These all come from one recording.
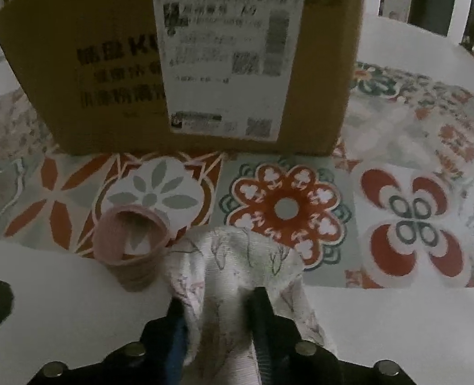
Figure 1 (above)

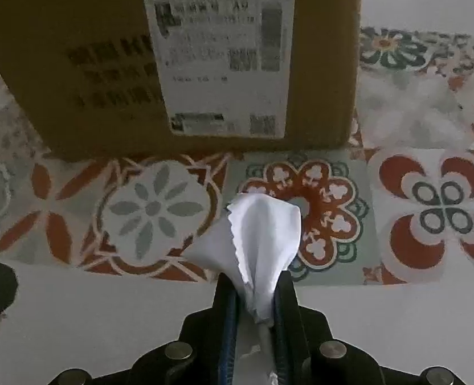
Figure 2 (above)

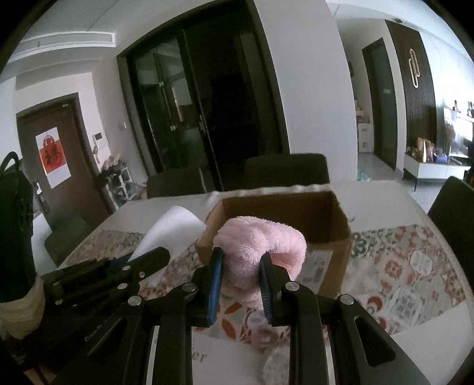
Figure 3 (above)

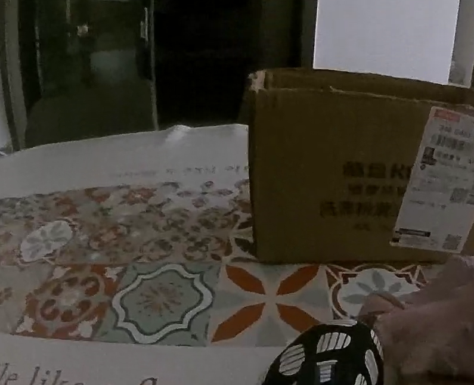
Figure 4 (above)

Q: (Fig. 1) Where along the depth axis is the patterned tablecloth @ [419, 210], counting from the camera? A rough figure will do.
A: 168 millimeters
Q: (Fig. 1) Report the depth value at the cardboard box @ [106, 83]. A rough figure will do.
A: 158 millimeters
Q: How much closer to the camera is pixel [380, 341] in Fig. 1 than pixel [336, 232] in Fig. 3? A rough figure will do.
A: 175 millimeters
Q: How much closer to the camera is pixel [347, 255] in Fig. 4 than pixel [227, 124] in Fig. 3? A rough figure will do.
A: 1283 millimeters
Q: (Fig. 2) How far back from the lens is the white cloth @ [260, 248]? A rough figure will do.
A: 111 millimeters
